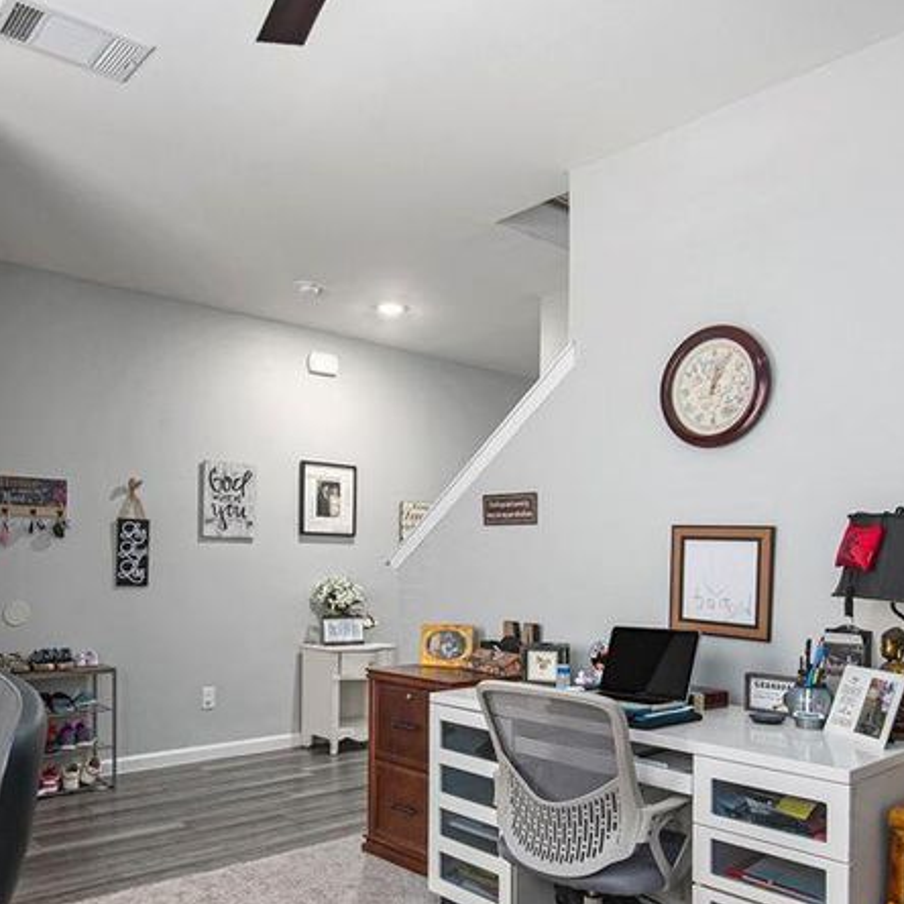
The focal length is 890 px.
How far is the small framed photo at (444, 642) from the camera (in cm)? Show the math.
Opposite edges: (418, 645), (477, 645)
Physical span ≈ 25.5 cm
Apparent span = 477 − 418 = 59 px
Distance from the camera = focal length × physical span ÷ apparent span = 890 × 25.5 ÷ 59 = 384.7 cm
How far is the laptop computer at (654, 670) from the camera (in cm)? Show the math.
Opposite edges: (601, 661), (695, 661)
Physical span ≈ 31.2 cm
Apparent span = 695 − 601 = 94 px
Distance from the camera = focal length × physical span ÷ apparent span = 890 × 31.2 ÷ 94 = 295.4 cm
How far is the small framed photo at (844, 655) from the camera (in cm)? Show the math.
Opposite edges: (834, 625), (834, 690)
Physical span ≈ 19.3 cm
Apparent span = 690 − 625 = 65 px
Distance from the camera = focal length × physical span ÷ apparent span = 890 × 19.3 ÷ 65 = 264.3 cm
